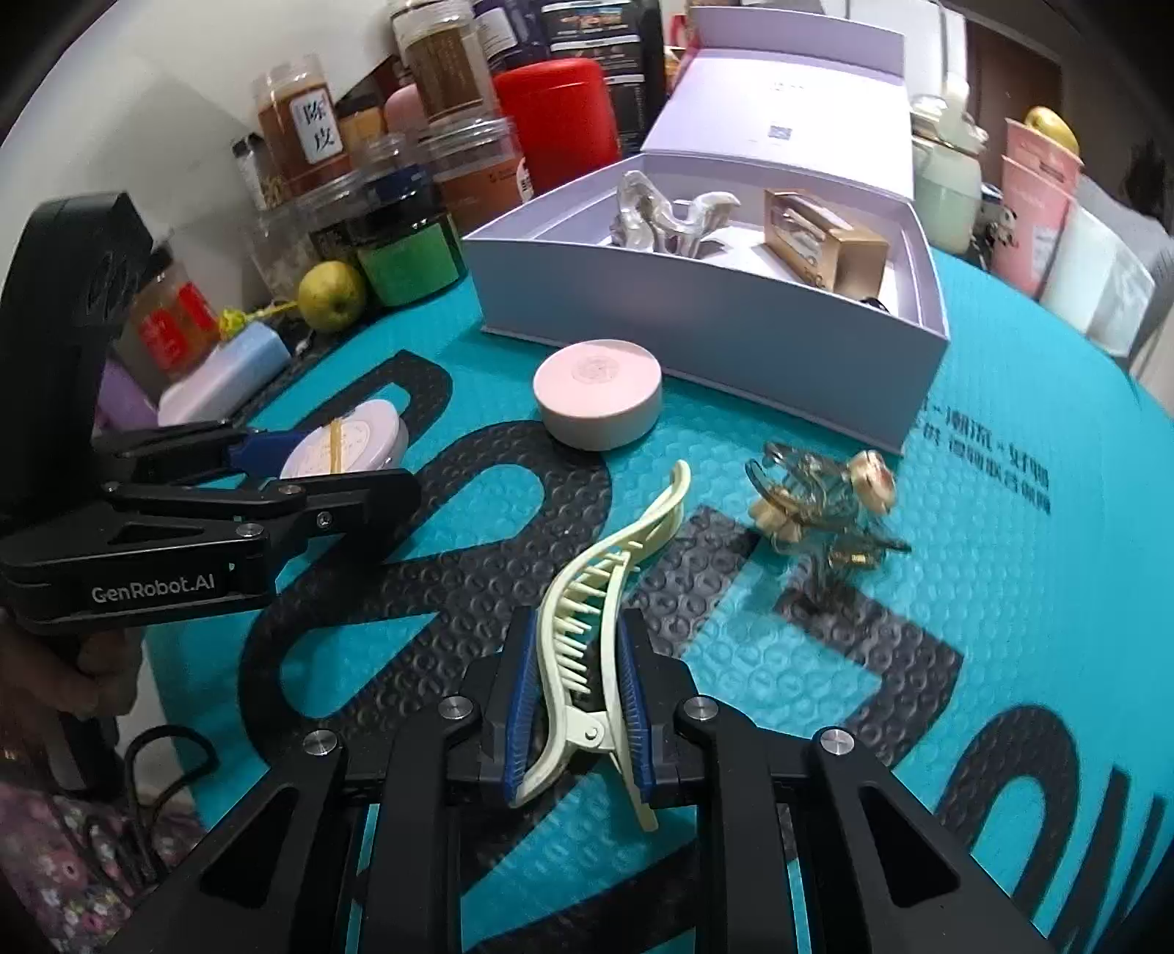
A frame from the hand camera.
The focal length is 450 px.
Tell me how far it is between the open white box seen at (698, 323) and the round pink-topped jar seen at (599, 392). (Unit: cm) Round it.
Roughly 5 cm

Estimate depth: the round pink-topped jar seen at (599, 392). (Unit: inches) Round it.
Roughly 6 in

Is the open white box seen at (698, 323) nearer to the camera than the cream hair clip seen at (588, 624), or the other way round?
The cream hair clip

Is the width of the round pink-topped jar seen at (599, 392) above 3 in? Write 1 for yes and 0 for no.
0

